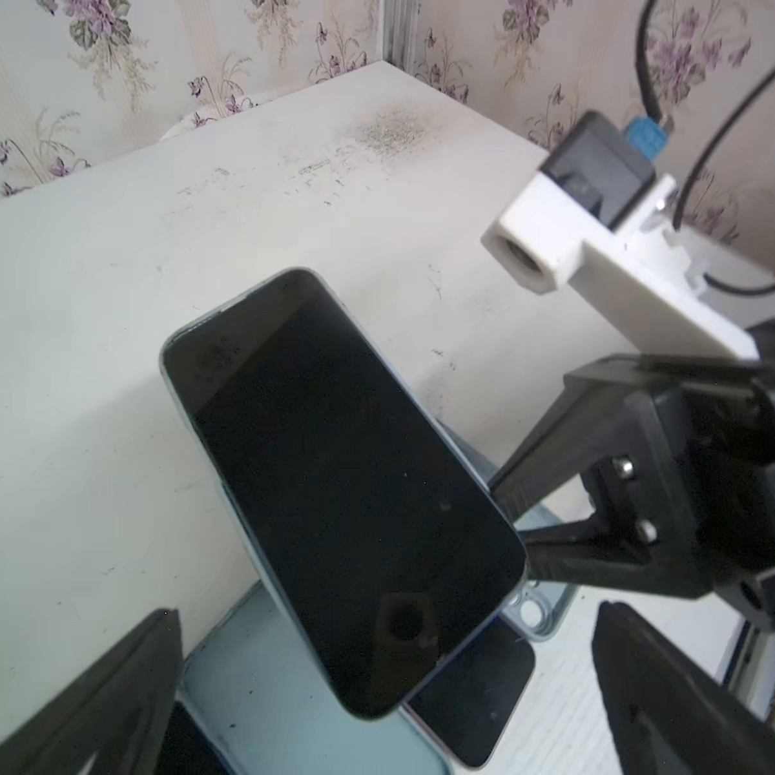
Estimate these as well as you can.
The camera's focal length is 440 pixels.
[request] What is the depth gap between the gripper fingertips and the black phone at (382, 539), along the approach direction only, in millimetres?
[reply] About 44 millimetres.
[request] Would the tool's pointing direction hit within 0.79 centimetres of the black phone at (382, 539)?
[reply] No.
